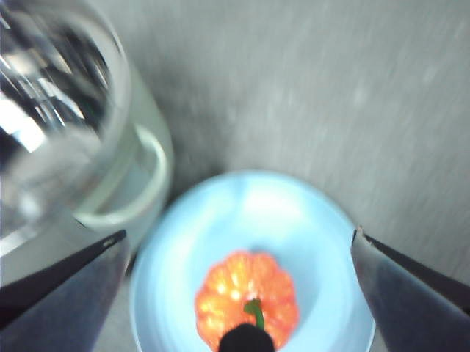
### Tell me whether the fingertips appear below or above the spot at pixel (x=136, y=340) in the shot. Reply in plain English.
The fingertips appear above the spot at pixel (x=136, y=340) in the shot.

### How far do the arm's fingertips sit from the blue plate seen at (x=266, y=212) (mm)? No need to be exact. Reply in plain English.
Looks like 188 mm.

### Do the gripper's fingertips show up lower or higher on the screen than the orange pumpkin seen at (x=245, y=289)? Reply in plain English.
In the picture, the gripper's fingertips appear higher than the orange pumpkin seen at (x=245, y=289).

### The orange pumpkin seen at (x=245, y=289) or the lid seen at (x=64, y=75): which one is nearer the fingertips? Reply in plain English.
It's the orange pumpkin that's closer.

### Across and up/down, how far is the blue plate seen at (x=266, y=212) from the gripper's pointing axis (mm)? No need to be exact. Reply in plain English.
Move 26 mm right and 77 mm down.

